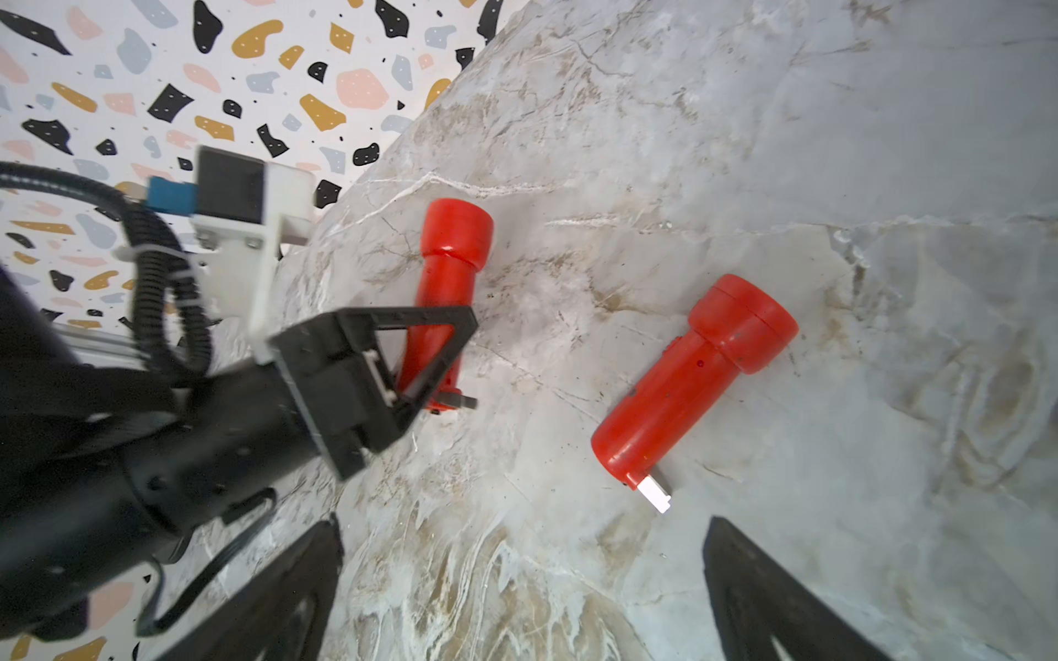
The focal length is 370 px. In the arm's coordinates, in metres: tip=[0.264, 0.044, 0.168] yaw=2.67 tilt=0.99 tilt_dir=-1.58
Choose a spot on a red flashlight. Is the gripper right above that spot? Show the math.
Red flashlight: pixel (744, 326)
Spot straight below the gripper: (673, 512)
Offset right in the image ≈ 0.055 m
Offset up in the image ≈ 0.081 m
Image right, in the arm's axes = (cos(yaw), sin(yaw)) = (cos(2.67), sin(2.67)) = (-0.891, 0.454)
Image up, in the arm's axes = (-sin(yaw), cos(yaw)) = (-0.454, -0.891)
Move = offset right · image right + offset up · image up = 0.055 · (-0.891, 0.454) + 0.081 · (-0.454, -0.891) = (-0.086, -0.047) m
Target = tip + move = (0.264, 0.044) + (-0.086, -0.047) = (0.178, -0.003) m
Distance to move = √((-0.086)² + (-0.047)²) = 0.098 m
Lined up (within 0.02 m)? 0.098 ≥ 0.02, so no
